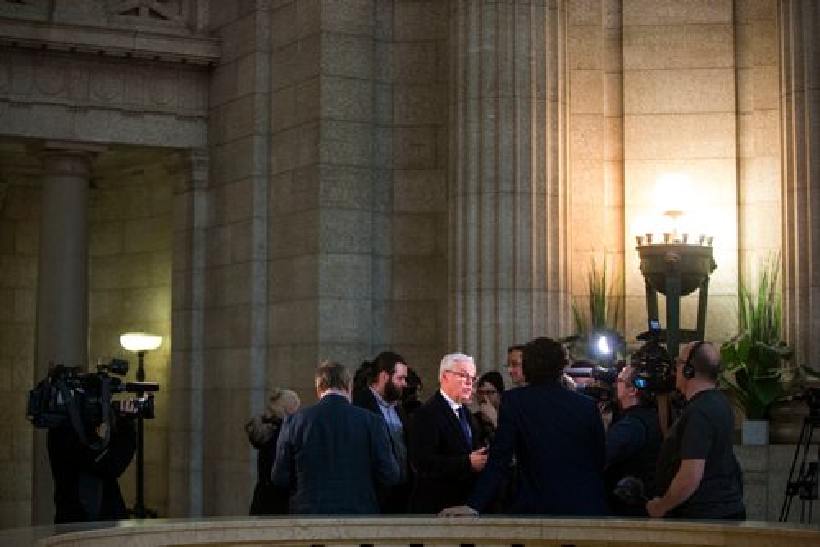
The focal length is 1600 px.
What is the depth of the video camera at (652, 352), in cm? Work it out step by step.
Opposite edges: (651, 321), (659, 393)
Actual size ≈ 39.5 cm
Size in pixels = √((659 − 651)² + (393 − 321)²) = 72 px
Depth = focal length × actual size ÷ size in pixels = 1600 × 39.5 ÷ 72 = 877.8 cm
